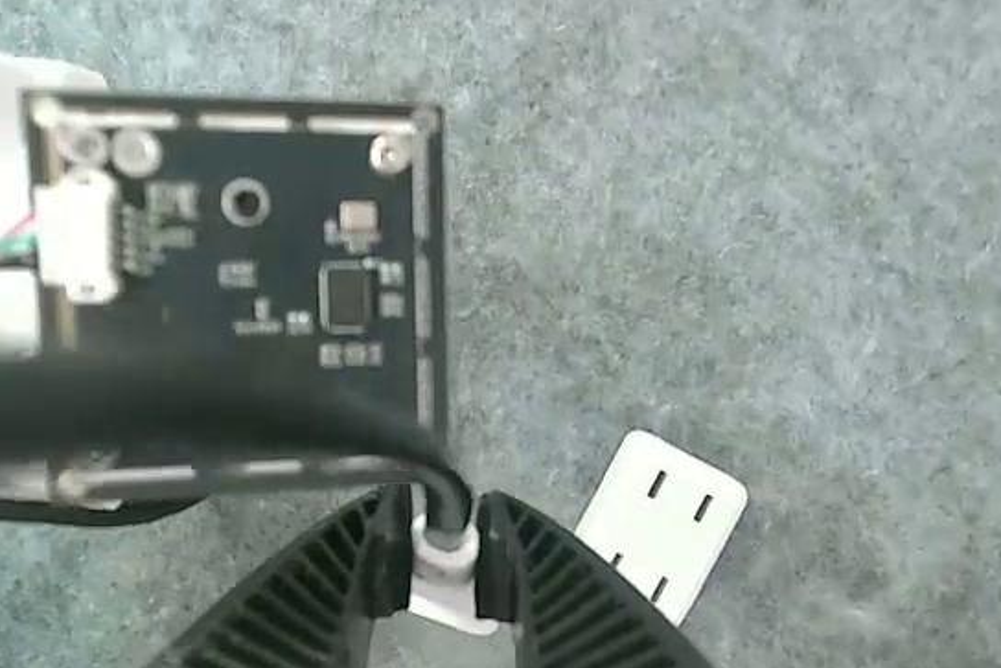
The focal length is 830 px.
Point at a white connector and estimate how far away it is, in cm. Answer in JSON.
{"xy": [659, 519], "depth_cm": 19.5}
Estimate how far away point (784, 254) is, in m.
0.22
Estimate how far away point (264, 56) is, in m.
0.23
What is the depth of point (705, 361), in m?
0.22
